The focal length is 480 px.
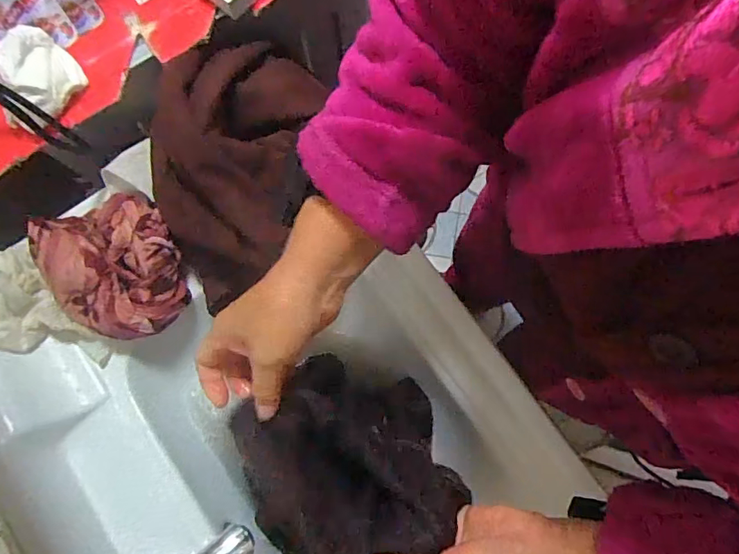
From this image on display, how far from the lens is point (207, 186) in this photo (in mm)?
469

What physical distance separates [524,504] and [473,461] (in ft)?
0.201

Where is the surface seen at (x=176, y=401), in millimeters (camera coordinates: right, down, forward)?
(-231, 149, 574)

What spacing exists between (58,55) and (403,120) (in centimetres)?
42.2

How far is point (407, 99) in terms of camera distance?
0.923 ft

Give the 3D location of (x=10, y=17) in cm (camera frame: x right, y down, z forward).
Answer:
(-38.6, -27.9, 52.0)

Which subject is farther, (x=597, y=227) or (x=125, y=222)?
(x=125, y=222)

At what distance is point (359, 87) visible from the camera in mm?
298

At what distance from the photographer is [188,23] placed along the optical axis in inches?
20.18

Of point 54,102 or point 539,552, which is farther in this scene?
point 54,102

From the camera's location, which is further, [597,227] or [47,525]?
[47,525]

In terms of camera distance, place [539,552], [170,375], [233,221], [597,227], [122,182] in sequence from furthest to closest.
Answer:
[170,375] > [122,182] > [233,221] > [539,552] > [597,227]

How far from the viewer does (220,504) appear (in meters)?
0.548

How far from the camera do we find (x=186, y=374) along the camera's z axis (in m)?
0.589

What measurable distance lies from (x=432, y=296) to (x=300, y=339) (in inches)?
9.85

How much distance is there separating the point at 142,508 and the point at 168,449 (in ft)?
0.205

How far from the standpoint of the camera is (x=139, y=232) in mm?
494

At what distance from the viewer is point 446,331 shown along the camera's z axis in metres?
0.545

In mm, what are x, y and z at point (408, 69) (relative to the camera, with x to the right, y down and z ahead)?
(23, -119, 277)

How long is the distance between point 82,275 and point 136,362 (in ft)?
0.399

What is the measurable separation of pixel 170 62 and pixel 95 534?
48.7 cm

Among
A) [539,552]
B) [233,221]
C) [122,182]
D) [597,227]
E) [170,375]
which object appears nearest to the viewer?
[597,227]

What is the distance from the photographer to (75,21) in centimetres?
52.0
